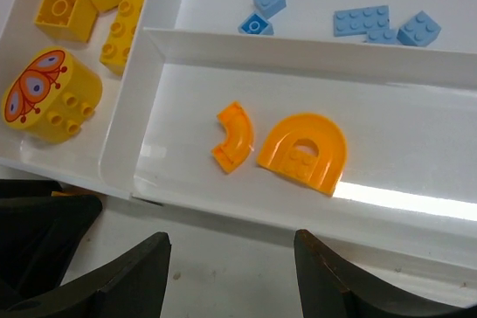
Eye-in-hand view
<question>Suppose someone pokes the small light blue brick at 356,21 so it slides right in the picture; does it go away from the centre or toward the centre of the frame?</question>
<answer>away from the centre</answer>
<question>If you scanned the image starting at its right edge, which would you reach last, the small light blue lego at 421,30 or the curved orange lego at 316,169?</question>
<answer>the curved orange lego</answer>
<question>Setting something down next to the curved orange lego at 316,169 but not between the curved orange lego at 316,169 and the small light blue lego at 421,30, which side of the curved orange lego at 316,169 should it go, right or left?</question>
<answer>left</answer>
